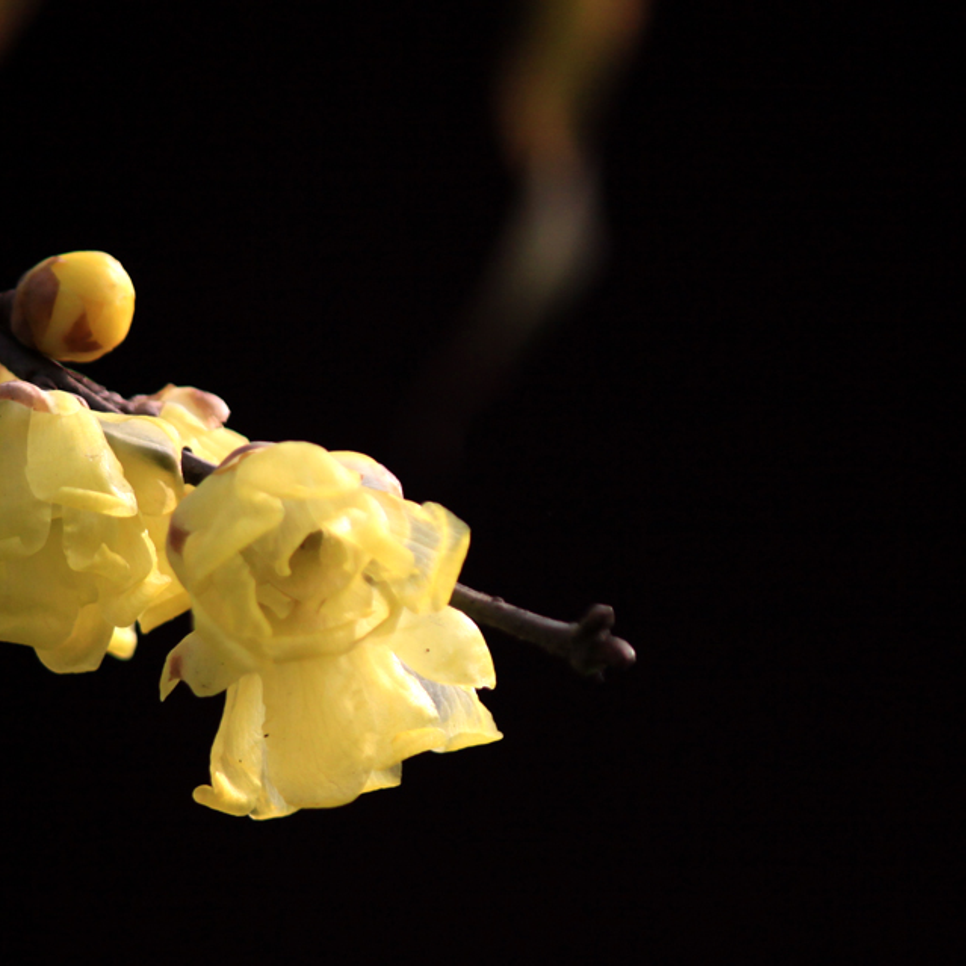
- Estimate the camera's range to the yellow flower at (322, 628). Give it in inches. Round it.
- 3 in.
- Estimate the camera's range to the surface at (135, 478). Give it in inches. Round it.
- 3 in.
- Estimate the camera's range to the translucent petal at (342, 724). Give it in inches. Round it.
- 3 in.
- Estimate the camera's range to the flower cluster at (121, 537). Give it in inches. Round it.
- 3 in.
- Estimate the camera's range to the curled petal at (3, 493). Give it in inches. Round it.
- 3 in.
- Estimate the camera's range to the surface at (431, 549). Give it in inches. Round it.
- 3 in.
